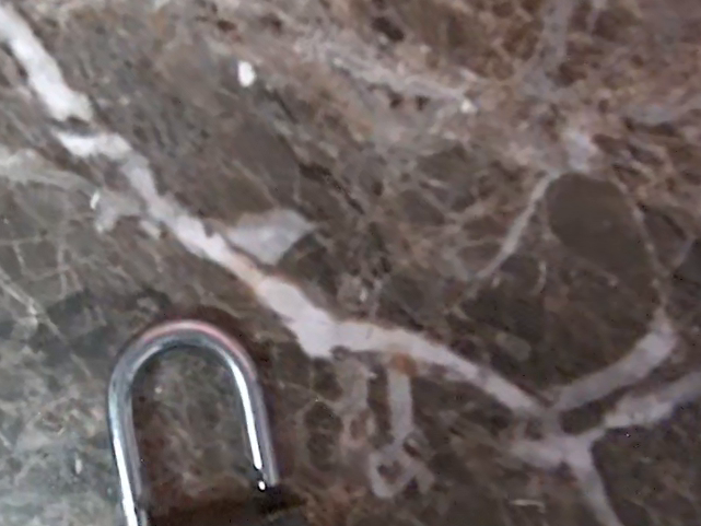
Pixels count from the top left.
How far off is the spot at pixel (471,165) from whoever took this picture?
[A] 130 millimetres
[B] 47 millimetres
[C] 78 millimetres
A
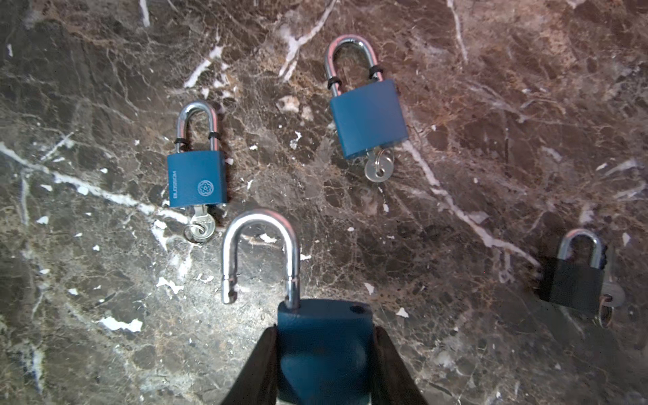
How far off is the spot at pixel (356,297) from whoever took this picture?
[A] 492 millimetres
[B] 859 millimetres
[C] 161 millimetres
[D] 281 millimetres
C
